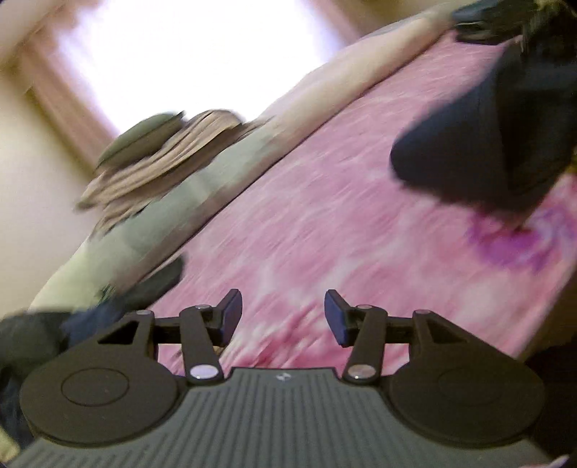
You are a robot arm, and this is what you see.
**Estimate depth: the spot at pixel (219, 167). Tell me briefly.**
Measured from the camera, the spot at pixel (219, 167) is 0.871 meters away.

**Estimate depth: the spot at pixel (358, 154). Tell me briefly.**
Measured from the camera, the spot at pixel (358, 154) is 0.505 meters away.

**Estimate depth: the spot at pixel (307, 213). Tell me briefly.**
Measured from the camera, the spot at pixel (307, 213) is 0.469 meters away.

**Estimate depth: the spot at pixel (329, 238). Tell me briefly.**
Measured from the camera, the spot at pixel (329, 238) is 0.373 meters away.

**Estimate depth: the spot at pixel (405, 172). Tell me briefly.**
Measured from the camera, the spot at pixel (405, 172) is 0.323 meters away.

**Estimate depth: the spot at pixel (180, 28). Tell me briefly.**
Measured from the camera, the spot at pixel (180, 28) is 1.416 meters away.

